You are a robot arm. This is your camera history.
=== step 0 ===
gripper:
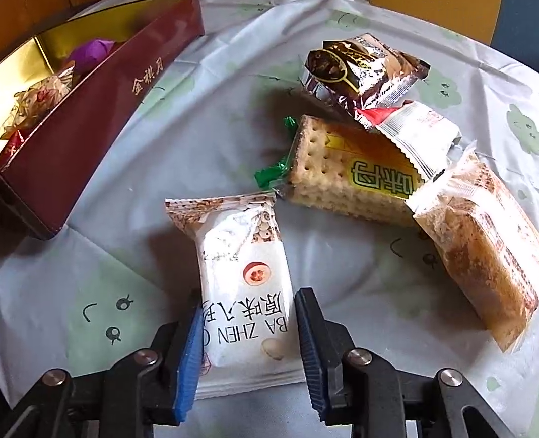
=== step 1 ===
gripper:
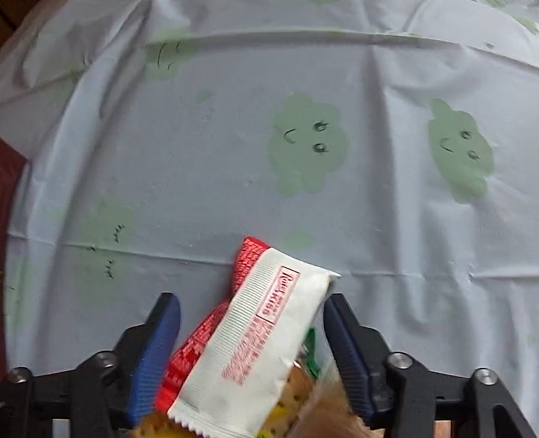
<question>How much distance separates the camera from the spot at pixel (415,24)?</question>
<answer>18.9 centimeters</answer>
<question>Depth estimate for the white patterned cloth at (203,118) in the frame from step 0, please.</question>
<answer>19.4 centimeters</answer>
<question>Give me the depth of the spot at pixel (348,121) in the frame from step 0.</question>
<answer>16.2 centimeters</answer>
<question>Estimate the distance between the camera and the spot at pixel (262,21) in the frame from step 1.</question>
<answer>20.9 centimeters</answer>
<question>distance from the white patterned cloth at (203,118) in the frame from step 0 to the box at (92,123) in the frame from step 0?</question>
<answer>7.3 centimeters</answer>
